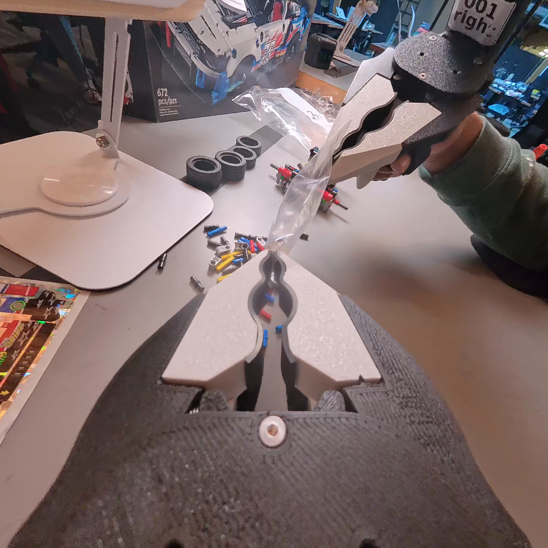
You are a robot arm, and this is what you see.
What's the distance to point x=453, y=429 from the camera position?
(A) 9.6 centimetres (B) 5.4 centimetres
(B) 5.4 centimetres

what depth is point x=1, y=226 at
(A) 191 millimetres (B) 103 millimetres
(A) 191 millimetres

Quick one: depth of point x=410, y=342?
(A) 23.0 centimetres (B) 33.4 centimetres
(A) 23.0 centimetres

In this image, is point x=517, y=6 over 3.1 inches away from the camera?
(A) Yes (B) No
(A) Yes

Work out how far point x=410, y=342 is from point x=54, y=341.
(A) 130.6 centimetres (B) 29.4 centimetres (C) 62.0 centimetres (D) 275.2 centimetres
(B) 29.4 centimetres

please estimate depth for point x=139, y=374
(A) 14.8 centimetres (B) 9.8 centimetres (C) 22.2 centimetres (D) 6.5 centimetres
(D) 6.5 centimetres

